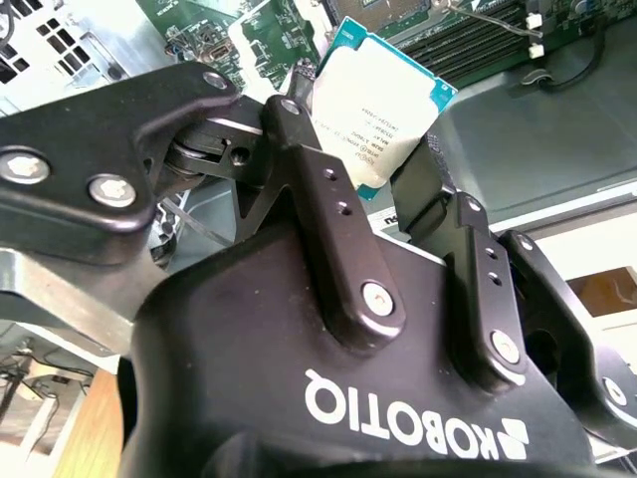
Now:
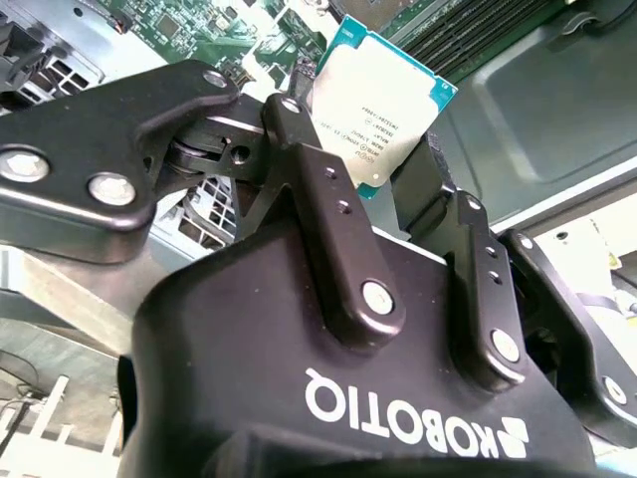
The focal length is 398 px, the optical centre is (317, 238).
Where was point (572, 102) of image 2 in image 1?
[523, 144]
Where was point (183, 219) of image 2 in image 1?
hidden
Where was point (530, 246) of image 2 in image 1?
on the gripper
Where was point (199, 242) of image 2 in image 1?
hidden
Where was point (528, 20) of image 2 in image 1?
[495, 63]
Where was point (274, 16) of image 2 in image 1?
out of view
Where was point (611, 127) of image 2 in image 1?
[552, 173]
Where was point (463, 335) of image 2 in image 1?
on the gripper
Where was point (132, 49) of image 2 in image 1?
out of view
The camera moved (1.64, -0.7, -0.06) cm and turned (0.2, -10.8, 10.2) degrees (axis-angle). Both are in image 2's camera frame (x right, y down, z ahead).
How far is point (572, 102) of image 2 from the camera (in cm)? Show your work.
Match in image 1: (523, 144)
Lens distortion: small
Corrected for the turn = (523, 144) rotated by (-0.2, 10.8, -10.2) degrees = (605, 87)
Parallax in x = 605 - 572 = 33 px
Pixels from centre = 605 - 317 = 288 px
Depth = (focal length × move right - pixels from centre × move ahead) / parallax = (398 × 1.64 - 288 × (-0.06)) / 33 = (652.72 - (-17.28)) / 33 = 670 / 33 = 20.3 cm
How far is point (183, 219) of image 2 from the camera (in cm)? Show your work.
Match in image 1: hidden, so can't triangulate
Estimated depth ≈ 31.3 cm
